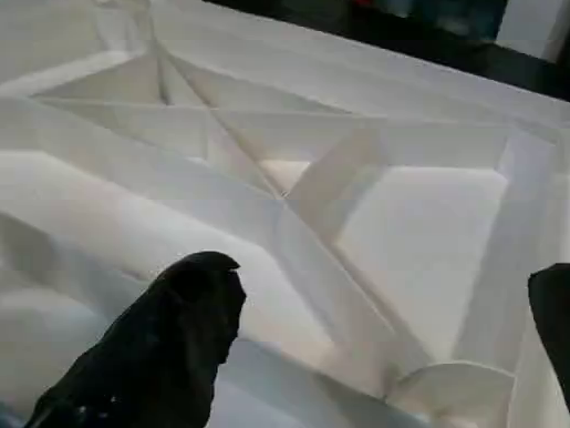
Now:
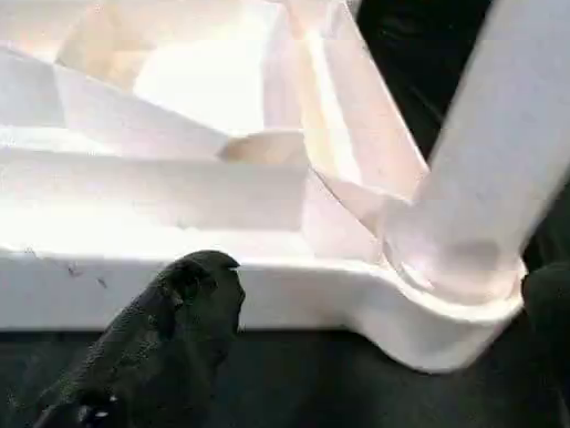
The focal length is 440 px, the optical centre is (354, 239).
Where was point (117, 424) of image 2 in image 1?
on the gripper
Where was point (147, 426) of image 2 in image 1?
on the gripper
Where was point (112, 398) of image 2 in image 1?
on the gripper
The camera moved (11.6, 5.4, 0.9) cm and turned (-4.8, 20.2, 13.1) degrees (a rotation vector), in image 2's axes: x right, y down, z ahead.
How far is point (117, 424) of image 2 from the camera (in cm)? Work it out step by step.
Same point in image 1: it moves with the camera, so can't triangulate
Depth ≈ 5.9 cm
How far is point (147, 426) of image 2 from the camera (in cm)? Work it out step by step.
Same point in image 1: it moves with the camera, so can't triangulate
Depth ≈ 6.5 cm
